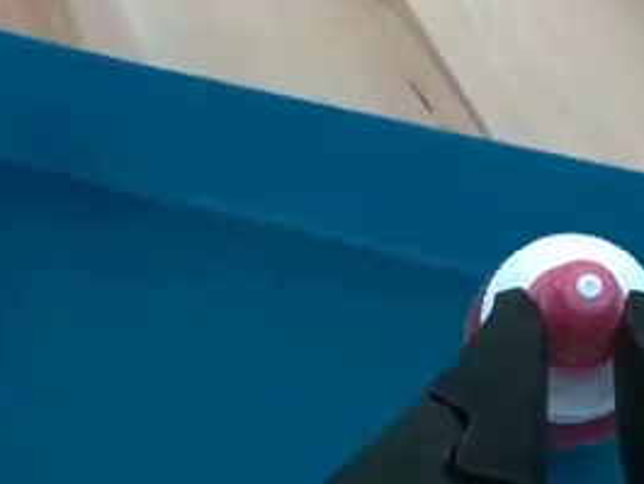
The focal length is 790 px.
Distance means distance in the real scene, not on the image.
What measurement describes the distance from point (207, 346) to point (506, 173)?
0.10m

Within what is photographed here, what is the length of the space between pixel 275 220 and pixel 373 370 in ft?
0.18

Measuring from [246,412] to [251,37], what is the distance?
0.13 m

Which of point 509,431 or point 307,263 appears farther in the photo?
point 307,263

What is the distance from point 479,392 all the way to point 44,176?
8.67 inches

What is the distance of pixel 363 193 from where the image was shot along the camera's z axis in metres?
0.21

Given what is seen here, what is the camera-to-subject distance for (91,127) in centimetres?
23.4

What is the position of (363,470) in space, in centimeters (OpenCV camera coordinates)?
(0.4, 1.8, 6.5)

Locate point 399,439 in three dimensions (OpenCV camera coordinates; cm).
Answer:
(0.7, 1.7, 6.8)

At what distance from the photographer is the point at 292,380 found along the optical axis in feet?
0.75

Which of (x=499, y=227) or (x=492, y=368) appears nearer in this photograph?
(x=492, y=368)

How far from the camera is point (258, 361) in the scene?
233 mm

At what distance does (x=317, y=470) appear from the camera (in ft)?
0.72

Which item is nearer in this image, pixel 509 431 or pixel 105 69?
pixel 509 431

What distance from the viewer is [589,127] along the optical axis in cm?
23.9

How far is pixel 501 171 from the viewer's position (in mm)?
175

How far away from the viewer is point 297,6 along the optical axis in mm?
279

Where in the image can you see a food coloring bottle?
(562,317)
